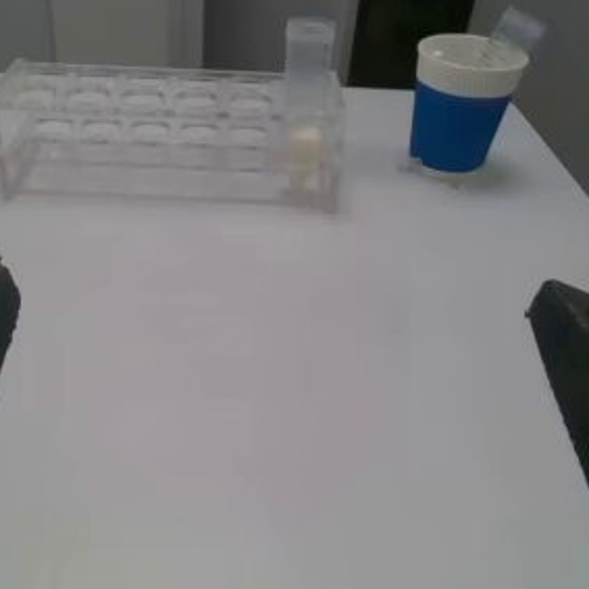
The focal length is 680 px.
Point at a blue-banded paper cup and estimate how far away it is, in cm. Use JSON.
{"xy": [469, 67], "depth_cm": 46.0}
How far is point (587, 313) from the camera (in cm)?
10.9
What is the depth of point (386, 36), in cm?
281.5
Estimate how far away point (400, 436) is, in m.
0.32
